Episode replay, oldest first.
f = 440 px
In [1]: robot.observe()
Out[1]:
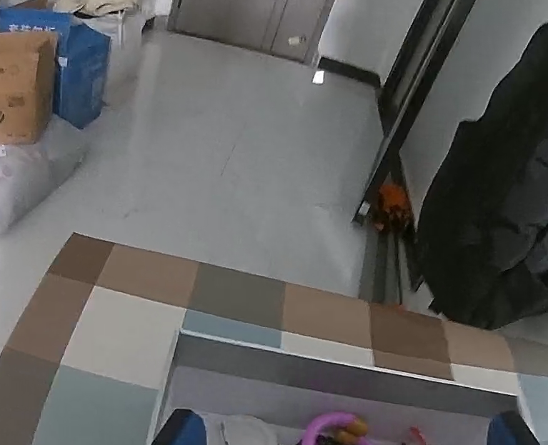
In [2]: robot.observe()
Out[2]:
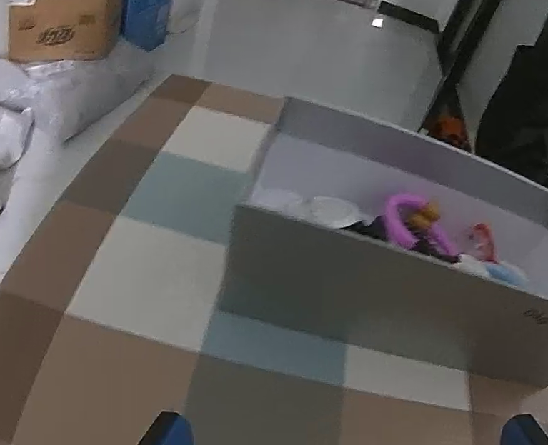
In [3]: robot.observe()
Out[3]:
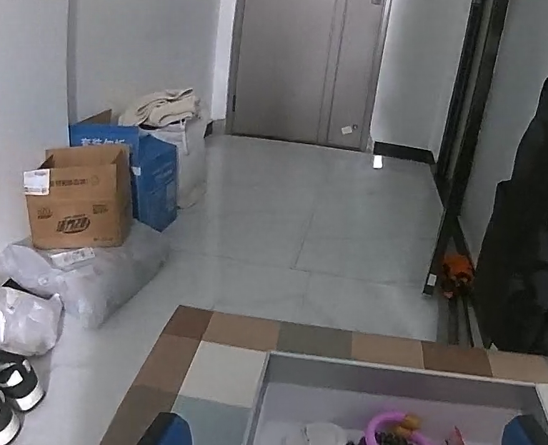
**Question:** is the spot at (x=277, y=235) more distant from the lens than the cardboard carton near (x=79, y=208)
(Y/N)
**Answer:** Y

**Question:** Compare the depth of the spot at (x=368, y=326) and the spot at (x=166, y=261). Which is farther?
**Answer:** The spot at (x=166, y=261) sits farther back.

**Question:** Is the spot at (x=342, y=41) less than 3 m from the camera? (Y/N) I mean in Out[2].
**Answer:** Y

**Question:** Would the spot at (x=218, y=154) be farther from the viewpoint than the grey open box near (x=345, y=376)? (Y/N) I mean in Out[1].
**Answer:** Y

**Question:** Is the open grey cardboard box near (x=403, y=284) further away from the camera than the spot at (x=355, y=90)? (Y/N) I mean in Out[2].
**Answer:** N

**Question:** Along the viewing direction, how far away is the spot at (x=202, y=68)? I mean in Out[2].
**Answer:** About 1.28 m from the camera.

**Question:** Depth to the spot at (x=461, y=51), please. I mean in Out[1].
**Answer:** Estimated at 1.13 m.

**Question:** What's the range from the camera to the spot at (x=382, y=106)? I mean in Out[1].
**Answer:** Looks like 2.06 m.

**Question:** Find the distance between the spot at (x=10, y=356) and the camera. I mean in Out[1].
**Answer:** The depth is 0.21 m.

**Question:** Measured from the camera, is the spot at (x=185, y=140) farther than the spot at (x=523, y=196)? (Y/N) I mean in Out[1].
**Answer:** Y

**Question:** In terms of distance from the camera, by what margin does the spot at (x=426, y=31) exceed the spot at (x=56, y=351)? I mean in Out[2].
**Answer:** Depth difference is 2.07 m.

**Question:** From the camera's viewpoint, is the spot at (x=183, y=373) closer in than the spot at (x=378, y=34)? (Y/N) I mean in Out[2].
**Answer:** Y

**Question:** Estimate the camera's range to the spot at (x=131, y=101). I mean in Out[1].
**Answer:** About 1.47 m.

